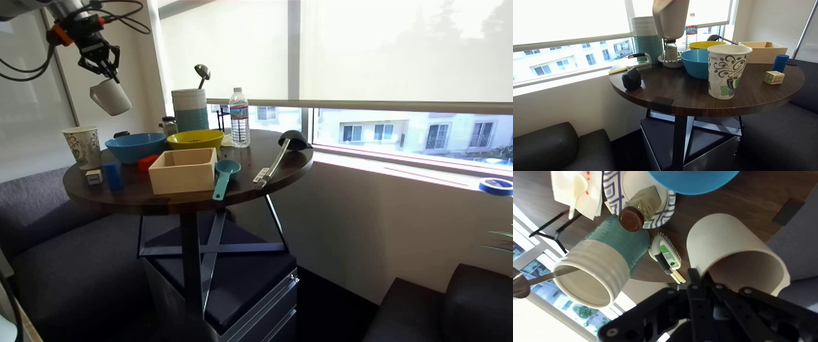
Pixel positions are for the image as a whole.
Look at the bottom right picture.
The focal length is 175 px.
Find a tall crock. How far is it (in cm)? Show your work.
Pixel: (608, 254)
Endpoints: (577, 243), (629, 277)
Size in the image = sqrt((629 - 577)^2 + (277 - 243)^2) = 62 px
Physical size ≈ 12.3 cm
Depth = focal length * physical size / size in the image = 175 * 12.3 / 62 = 34.7 cm
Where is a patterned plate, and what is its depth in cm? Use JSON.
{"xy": [614, 193], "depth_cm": 37.4}
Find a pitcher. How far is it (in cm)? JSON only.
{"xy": [715, 237], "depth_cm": 16.6}
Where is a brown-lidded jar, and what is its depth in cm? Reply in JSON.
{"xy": [643, 206], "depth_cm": 31.8}
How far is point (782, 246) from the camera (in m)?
1.088
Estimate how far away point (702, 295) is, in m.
0.114
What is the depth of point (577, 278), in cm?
39.0
